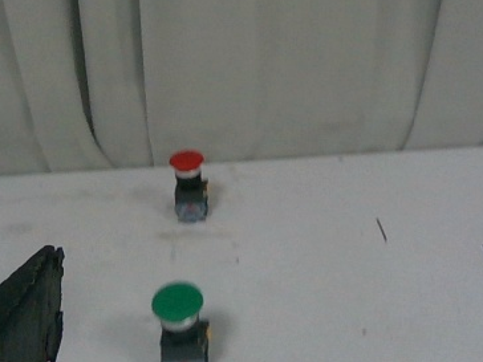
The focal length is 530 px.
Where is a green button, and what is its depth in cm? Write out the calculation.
Location: (178, 301)
Opposite edges: (155, 312), (199, 290)
Apparent span = sqrt((199 - 155)**2 + (312 - 290)**2) = 49 px
Actual span ~ 3.5 cm
Distance from the camera = focal length * actual span / apparent span = 530 * 3.5 / 49 = 37.9 cm
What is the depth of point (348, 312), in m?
0.46
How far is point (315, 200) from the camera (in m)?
0.62
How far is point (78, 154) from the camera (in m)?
0.70
